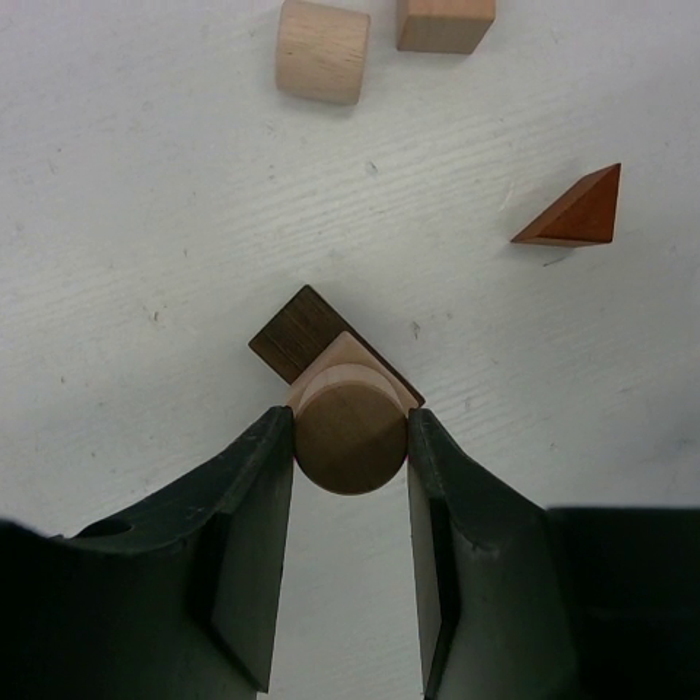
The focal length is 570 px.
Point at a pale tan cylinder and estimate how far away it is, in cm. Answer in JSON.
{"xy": [320, 40], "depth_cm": 18.8}
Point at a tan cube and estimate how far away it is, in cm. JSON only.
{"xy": [430, 25], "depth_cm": 19.4}
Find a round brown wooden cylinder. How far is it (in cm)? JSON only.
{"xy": [349, 414], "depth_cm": 14.1}
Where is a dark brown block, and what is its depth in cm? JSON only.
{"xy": [306, 324], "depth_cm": 19.8}
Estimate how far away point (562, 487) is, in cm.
25.3
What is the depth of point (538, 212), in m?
0.230
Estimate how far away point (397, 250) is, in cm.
22.6
